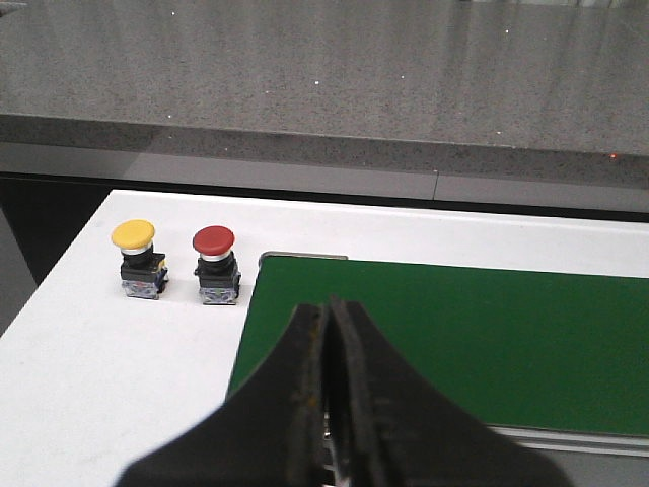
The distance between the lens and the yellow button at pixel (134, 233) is 46.5 centimeters.
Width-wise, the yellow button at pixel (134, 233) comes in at 3.6 centimeters.
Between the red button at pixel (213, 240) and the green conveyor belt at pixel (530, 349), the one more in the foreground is the green conveyor belt.
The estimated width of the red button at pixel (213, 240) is 3.7 centimeters.
